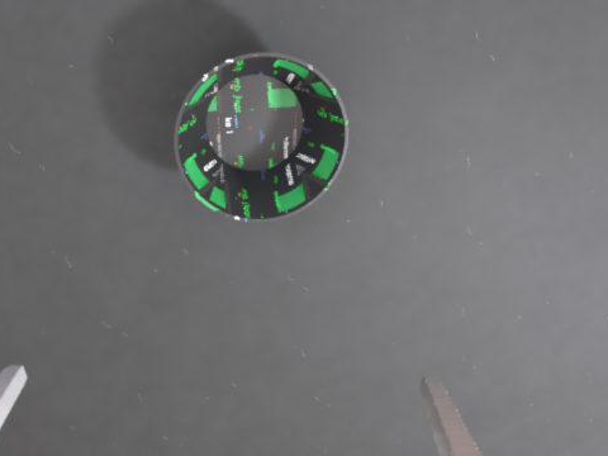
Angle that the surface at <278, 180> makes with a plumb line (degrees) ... 24
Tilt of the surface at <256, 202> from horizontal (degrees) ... 66
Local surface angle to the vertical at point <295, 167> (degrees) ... 24
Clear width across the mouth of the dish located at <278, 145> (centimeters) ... 11.1
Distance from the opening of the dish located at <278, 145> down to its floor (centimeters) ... 4.4
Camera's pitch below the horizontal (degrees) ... 57
